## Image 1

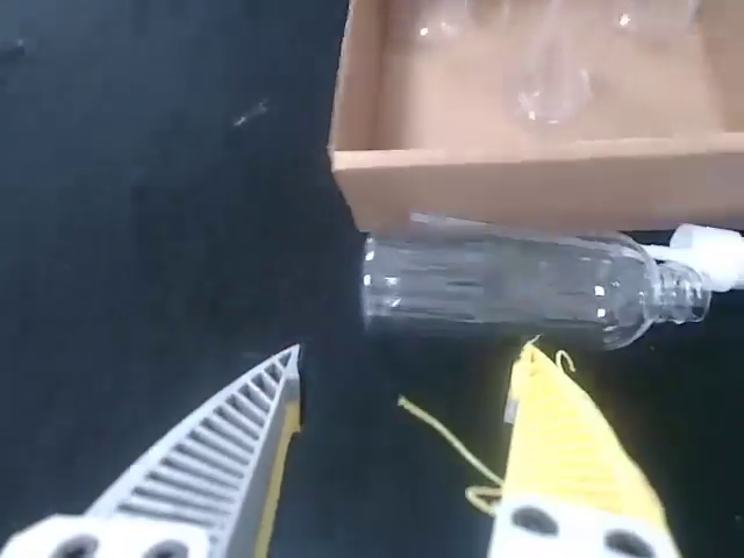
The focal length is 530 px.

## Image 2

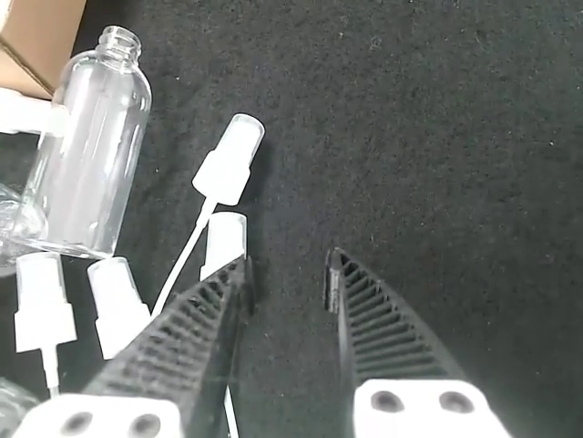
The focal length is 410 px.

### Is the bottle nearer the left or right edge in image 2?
left

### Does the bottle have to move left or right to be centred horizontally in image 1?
left

